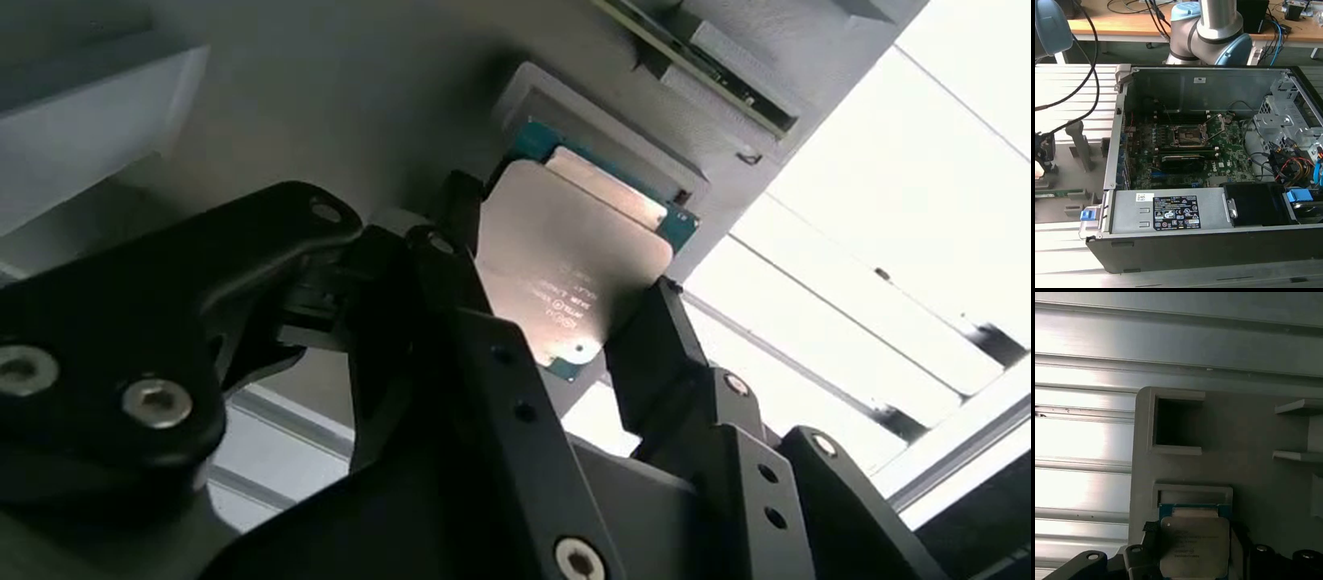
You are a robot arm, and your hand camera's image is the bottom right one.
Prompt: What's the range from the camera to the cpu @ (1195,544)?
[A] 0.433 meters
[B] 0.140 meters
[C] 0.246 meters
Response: [B]

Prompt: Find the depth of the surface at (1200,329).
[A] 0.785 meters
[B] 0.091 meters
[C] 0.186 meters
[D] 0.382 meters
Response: [C]

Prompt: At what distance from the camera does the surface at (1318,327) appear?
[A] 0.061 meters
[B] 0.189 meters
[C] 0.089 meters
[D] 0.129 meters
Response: [B]

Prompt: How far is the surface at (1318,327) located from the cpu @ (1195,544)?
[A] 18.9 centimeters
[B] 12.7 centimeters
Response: [A]

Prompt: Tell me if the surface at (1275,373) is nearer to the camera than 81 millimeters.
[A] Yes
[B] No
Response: [B]

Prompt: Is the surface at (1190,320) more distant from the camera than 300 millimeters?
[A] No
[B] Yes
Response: [A]

